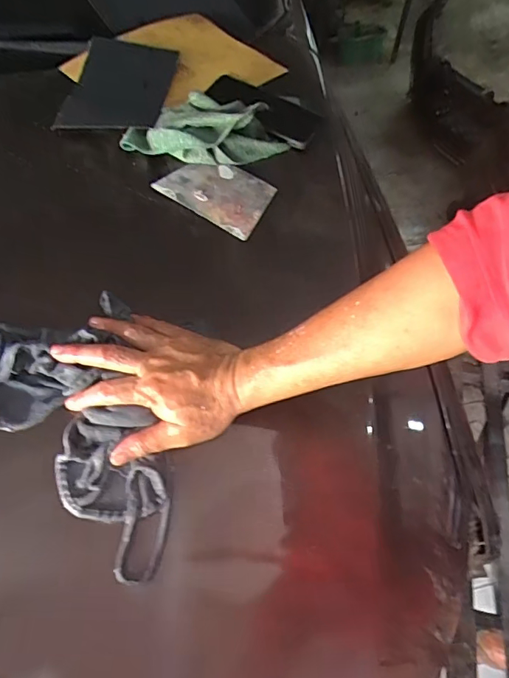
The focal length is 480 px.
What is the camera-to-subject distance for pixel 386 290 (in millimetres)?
352

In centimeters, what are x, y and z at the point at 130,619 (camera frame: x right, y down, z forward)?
(-10.6, 23.8, 40.8)

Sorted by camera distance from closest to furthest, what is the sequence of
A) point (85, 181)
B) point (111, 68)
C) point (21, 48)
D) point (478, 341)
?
point (478, 341)
point (85, 181)
point (111, 68)
point (21, 48)

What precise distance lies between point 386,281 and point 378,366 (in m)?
0.07

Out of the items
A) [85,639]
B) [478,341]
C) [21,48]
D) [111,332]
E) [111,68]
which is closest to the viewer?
[478,341]

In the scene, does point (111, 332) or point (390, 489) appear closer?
point (111, 332)

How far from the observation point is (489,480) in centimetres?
102.1

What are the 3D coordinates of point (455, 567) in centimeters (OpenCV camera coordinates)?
(21.2, 24.1, 50.6)

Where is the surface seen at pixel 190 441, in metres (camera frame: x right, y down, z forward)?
(-0.058, 0.093, 0.435)

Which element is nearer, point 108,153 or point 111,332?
point 111,332

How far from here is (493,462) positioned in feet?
3.37

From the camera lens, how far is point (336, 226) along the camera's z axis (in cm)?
63.1

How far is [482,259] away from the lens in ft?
1.01

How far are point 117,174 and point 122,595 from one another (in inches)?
20.37

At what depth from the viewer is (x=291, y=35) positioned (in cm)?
104.7

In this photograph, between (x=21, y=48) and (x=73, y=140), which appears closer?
(x=73, y=140)

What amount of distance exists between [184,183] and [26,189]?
0.21m

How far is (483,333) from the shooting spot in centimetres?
32.7

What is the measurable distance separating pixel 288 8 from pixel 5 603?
1394 mm

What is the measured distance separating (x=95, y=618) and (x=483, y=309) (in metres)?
0.39

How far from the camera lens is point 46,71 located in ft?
3.02

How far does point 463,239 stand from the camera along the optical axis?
31.2cm

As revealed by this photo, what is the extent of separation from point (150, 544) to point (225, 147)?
0.51 metres
